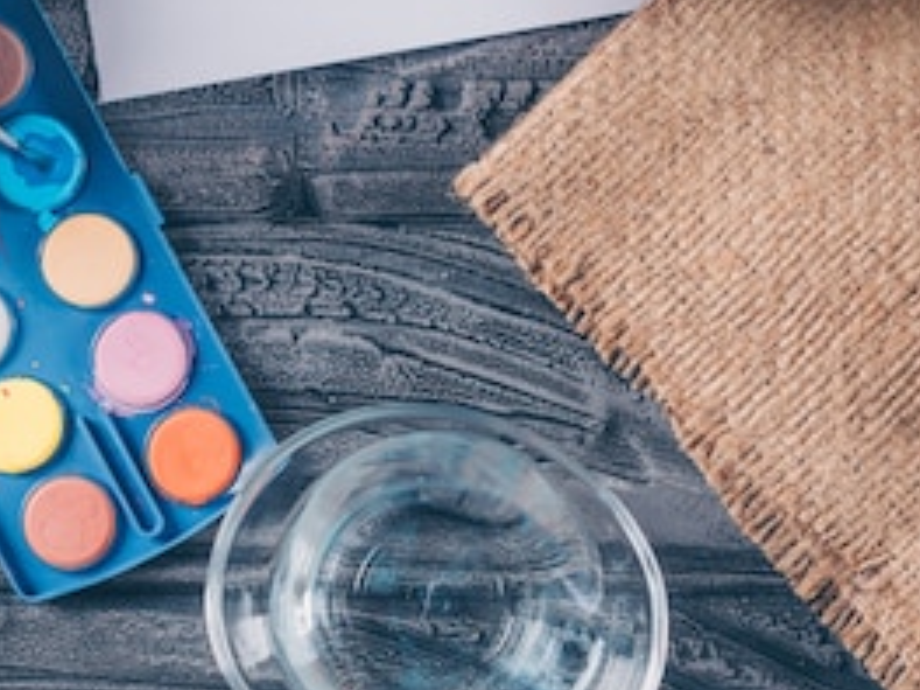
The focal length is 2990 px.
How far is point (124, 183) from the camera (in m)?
0.675
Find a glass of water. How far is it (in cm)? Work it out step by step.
Pixel: (435, 607)
Endpoints: (218, 530), (655, 688)
Size in pixels = √((655 − 218)² + (688 − 530)²) = 465 px
Real size ≈ 10.2 cm
Distance from the camera = focal length × real size / size in pixels = 2990 × 10.2 / 465 = 65.6 cm
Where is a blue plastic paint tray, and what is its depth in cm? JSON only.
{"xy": [33, 299], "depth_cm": 67.4}
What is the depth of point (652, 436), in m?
0.676
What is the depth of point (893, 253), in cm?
65.2
